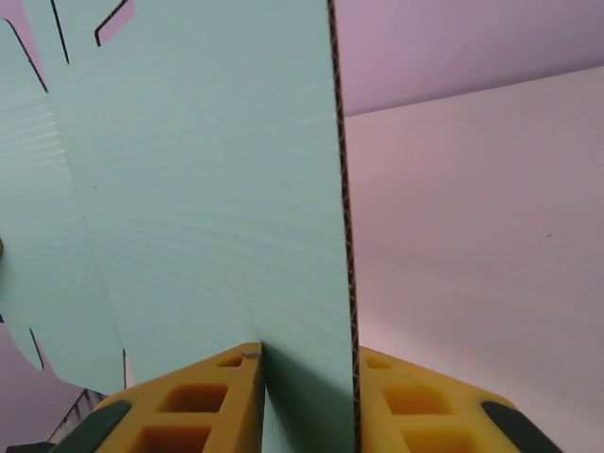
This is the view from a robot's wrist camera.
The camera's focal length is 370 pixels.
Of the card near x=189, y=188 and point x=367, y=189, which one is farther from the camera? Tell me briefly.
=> Point x=367, y=189 is the more distant one.
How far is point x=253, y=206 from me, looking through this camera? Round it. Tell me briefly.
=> 9 cm.
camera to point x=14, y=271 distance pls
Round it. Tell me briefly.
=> About 26 cm.
